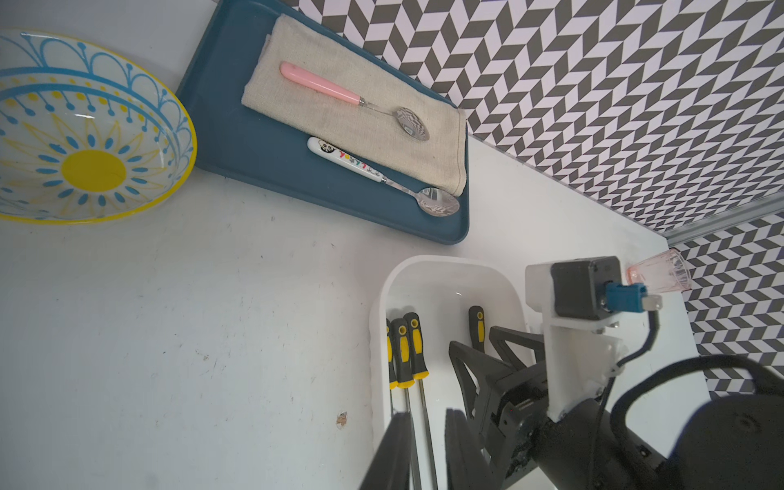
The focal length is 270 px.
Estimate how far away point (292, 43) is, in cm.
32.4
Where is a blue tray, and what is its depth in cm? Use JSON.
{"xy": [237, 140], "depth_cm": 27.8}
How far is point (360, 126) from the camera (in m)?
0.343
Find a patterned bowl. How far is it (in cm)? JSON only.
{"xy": [94, 170], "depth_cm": 21.7}
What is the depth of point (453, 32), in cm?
34.6
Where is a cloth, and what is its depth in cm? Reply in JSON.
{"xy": [340, 121], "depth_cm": 33.1}
